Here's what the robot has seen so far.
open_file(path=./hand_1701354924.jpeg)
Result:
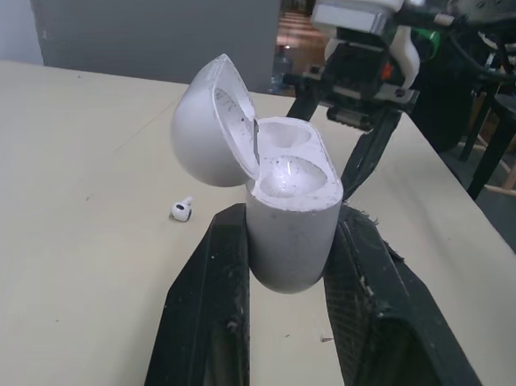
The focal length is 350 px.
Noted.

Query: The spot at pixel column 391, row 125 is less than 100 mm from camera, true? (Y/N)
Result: N
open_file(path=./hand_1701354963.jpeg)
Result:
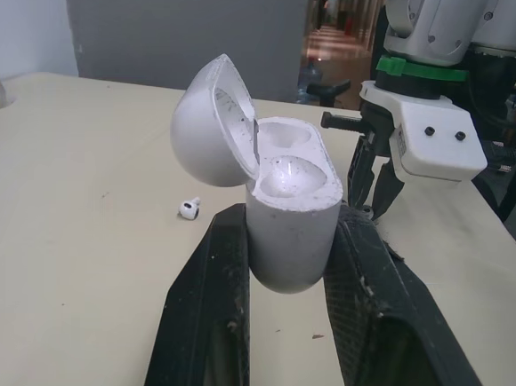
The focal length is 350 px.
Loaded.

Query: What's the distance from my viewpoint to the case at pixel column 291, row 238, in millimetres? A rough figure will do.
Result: 72 mm
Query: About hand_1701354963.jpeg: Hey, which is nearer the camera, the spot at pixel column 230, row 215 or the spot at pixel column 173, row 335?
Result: the spot at pixel column 173, row 335
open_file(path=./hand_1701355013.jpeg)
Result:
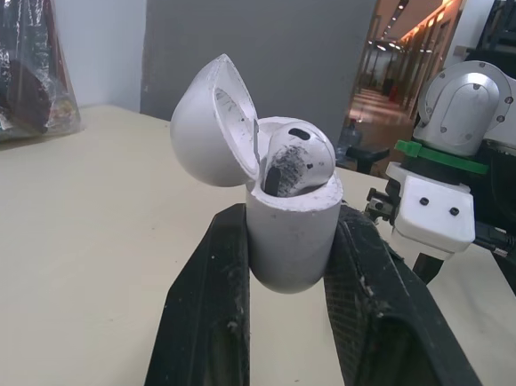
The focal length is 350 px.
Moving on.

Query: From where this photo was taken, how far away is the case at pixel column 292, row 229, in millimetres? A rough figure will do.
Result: 70 mm
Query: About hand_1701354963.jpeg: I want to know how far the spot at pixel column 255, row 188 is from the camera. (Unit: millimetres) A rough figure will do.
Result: 74 mm
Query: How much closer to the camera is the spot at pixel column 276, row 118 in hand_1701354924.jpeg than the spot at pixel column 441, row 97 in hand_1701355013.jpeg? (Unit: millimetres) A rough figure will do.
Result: 150 mm
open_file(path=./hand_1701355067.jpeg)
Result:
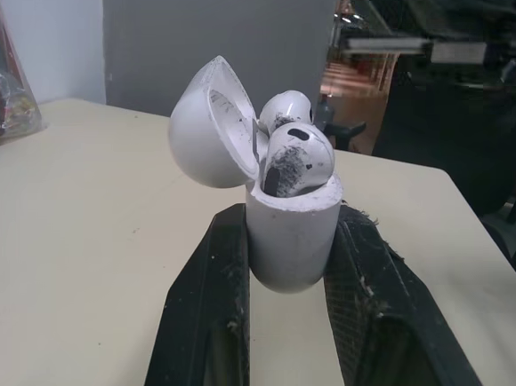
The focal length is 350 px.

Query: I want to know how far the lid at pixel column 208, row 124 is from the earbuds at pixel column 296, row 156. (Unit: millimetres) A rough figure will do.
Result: 18 mm
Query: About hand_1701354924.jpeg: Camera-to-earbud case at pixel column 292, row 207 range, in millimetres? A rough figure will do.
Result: 69 mm
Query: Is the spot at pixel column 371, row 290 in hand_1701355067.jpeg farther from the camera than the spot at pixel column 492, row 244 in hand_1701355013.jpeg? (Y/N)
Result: N
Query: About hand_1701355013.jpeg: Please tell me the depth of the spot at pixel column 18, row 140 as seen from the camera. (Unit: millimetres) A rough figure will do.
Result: 488 mm
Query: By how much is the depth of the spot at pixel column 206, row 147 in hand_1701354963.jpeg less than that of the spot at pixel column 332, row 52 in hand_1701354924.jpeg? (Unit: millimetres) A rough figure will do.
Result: 136 mm
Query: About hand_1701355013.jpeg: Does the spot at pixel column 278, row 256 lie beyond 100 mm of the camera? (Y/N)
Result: N
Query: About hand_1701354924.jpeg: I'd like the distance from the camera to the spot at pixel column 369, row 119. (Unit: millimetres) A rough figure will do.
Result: 222 mm
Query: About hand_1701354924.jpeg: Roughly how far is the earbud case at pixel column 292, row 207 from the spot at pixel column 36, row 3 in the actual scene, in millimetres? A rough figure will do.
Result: 883 mm
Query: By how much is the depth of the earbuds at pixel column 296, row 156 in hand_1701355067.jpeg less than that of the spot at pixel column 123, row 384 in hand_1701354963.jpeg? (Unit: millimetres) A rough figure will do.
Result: 101 mm
